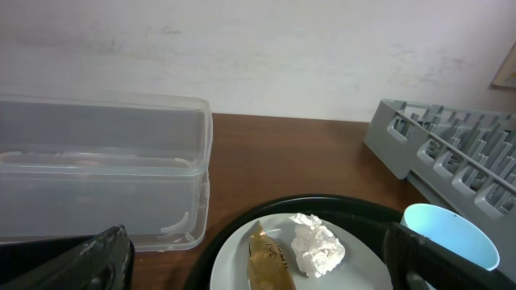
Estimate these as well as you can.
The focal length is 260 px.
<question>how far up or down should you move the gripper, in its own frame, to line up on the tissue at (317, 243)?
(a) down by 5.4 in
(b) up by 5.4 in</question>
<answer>a</answer>
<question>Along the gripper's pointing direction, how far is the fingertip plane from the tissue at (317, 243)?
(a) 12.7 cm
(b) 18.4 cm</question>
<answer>a</answer>
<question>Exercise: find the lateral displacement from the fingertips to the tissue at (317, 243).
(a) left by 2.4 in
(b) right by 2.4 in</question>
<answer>b</answer>
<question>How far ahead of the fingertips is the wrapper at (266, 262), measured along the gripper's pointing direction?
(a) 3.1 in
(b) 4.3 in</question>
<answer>b</answer>
